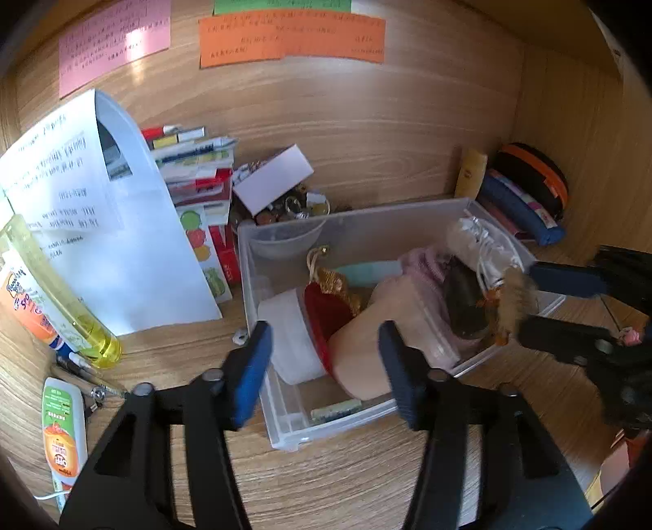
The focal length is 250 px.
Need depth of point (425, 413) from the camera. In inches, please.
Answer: 2.5 inches
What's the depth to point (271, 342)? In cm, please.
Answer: 10.8 centimeters
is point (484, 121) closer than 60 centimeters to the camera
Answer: yes
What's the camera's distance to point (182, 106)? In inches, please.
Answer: 7.5 inches
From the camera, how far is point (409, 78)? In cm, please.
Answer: 24.7 centimeters
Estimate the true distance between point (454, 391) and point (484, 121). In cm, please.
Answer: 45.2 centimeters
